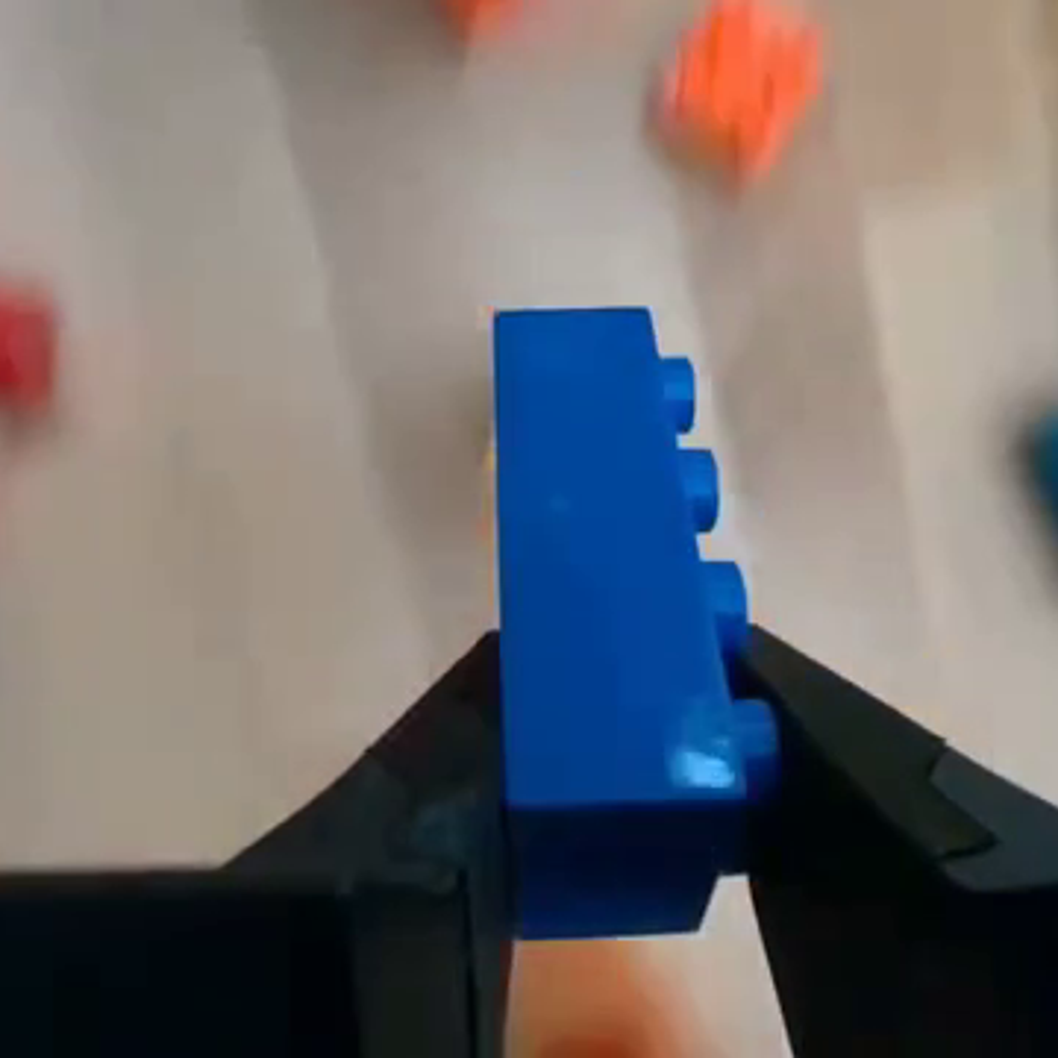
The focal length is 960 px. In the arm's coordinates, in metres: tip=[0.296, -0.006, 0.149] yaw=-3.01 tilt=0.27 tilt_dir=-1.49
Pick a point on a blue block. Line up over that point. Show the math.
Blue block: pixel (606, 601)
Going straight down, the gripper lands at: (614, 693)
Offset right in the image ≈ -0.003 m
Offset up in the image ≈ 0.015 m
Image right, in the arm's axes = (cos(yaw), sin(yaw)) = (cos(-3.01), sin(-3.01)) = (-0.991, -0.131)
Image up, in the arm's axes = (-sin(yaw), cos(yaw)) = (0.131, -0.991)
Move = offset right × image right + offset up × image up = -0.003 × (-0.991, -0.131) + 0.015 × (0.131, -0.991) = (0.005, -0.014) m
Goal = tip + move = (0.296, -0.006) + (0.005, -0.014) = (0.301, -0.020) m
Distance to move = √(0.005² + (-0.014)²) = 0.015 m
Lined up before moving (within 0.02 m)? 0.015 < 0.02, so yes
